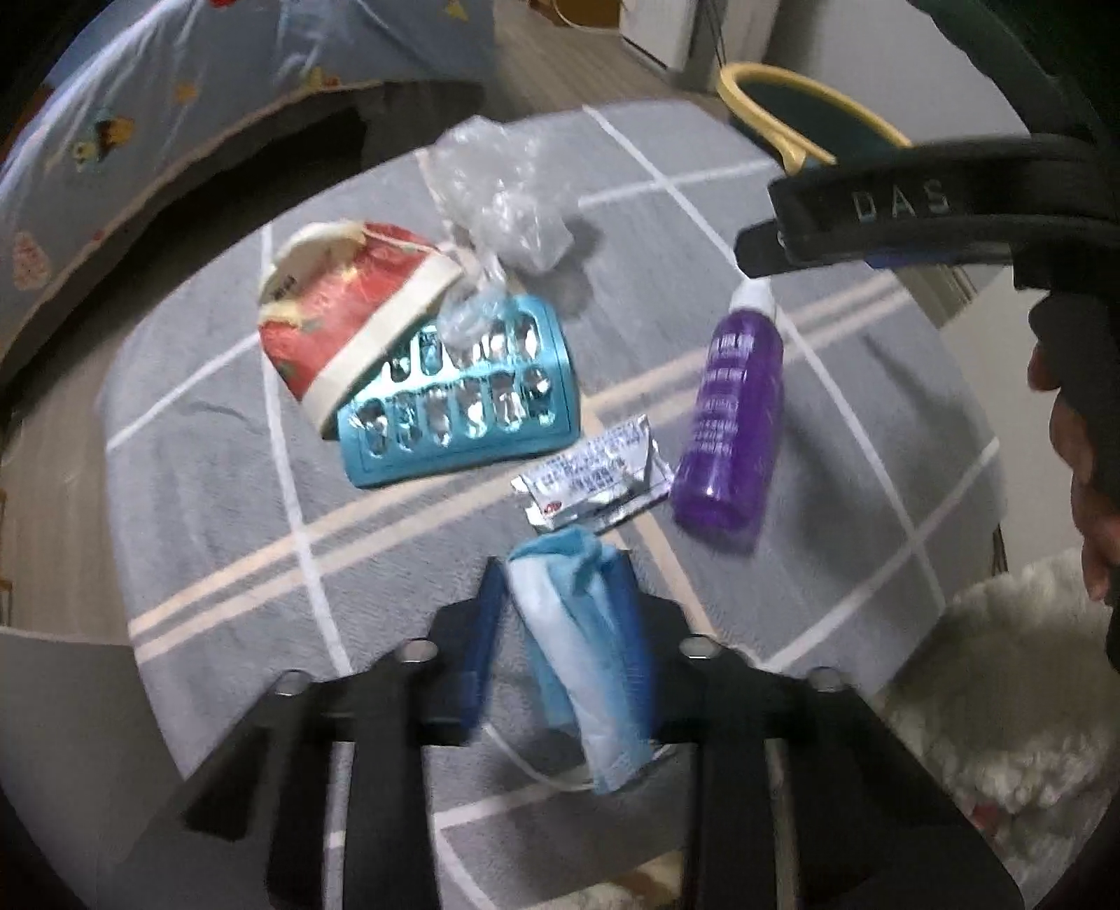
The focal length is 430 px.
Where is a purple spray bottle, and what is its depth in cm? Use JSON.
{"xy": [732, 421], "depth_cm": 14.4}
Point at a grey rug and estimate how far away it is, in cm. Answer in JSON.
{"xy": [211, 533], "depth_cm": 15.1}
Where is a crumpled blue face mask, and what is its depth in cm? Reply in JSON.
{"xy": [596, 645], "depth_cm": 10.9}
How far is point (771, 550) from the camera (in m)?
0.154
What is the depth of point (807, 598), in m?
0.147
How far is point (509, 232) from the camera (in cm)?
16.6
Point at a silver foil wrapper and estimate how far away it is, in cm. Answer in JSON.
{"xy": [596, 484], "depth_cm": 15.4}
